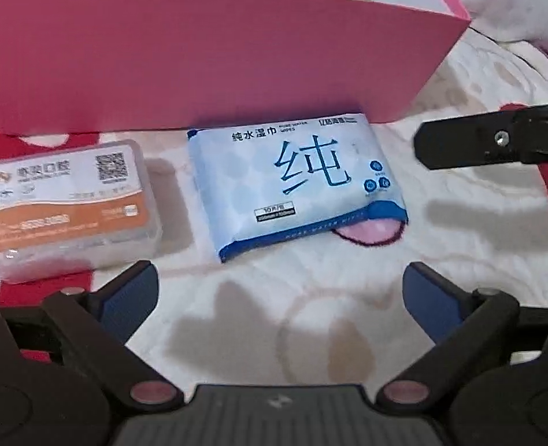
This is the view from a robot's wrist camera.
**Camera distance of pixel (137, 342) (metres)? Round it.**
0.19

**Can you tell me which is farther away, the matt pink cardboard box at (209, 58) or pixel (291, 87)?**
pixel (291, 87)

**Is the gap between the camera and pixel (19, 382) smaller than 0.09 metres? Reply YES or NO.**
YES.

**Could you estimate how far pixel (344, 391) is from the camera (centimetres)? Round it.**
7

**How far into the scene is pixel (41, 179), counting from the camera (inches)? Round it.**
7

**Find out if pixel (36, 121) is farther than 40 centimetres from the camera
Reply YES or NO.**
NO.

